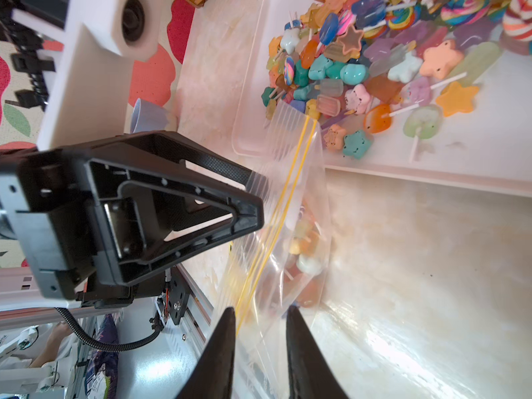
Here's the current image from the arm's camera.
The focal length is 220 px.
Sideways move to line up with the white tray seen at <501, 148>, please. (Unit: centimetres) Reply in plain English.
The side-to-side move that centers the gripper on the white tray seen at <501, 148> is 14.7 centimetres to the right.
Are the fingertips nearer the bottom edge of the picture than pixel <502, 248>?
Yes.
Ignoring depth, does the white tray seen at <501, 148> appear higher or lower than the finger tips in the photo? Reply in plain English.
In the photo, the white tray seen at <501, 148> appears higher than the finger tips.
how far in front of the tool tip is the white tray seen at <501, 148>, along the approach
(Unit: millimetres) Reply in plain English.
Along the gripper's pointing direction, the white tray seen at <501, 148> lies ahead of the fingertips by 71 millimetres.
